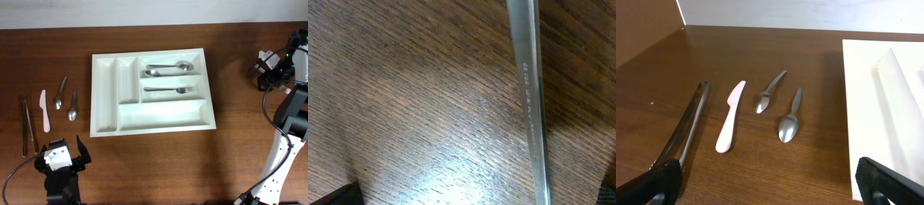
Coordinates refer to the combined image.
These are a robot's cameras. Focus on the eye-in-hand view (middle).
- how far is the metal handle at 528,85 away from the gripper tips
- The distance separating the metal handle at 528,85 from the fingertips is 0.048 meters.
